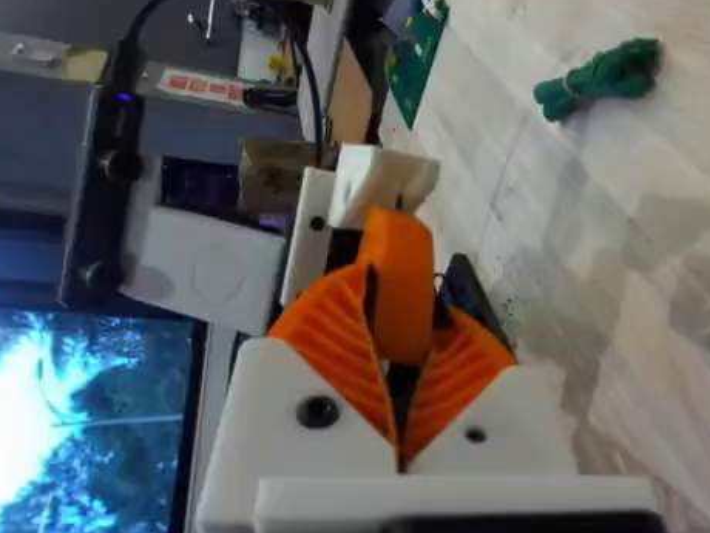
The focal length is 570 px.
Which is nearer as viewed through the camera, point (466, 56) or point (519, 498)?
point (519, 498)

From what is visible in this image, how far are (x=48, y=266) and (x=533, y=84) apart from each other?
3.082 meters

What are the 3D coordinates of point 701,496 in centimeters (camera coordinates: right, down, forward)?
(16.0, 10.7, 25.3)

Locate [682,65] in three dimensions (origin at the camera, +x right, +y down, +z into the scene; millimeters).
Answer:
(176, -108, 291)

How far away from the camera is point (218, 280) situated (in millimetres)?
318

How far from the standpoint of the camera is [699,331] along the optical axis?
263 millimetres

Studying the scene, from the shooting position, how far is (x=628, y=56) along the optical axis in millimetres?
310

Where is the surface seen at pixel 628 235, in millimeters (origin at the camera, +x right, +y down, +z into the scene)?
(159, -18, 319)

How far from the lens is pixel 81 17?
431.0 centimetres

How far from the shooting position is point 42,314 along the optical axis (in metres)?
3.179

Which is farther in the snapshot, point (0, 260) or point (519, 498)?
point (0, 260)

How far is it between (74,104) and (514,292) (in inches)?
118.07

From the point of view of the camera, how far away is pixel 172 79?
3.183 metres

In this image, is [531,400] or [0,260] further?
[0,260]

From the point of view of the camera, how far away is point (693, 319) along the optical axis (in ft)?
0.876

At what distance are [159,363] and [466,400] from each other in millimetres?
3371

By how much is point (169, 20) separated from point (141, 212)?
5977 millimetres

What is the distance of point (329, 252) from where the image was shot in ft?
0.931

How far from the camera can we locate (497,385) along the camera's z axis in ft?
0.499

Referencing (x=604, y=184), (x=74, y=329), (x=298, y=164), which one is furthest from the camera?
(x=74, y=329)

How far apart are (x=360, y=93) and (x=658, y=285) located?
1.309 metres

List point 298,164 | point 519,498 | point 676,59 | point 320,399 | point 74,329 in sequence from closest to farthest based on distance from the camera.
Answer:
point 519,498 < point 320,399 < point 676,59 < point 298,164 < point 74,329

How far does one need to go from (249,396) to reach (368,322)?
0.148 feet
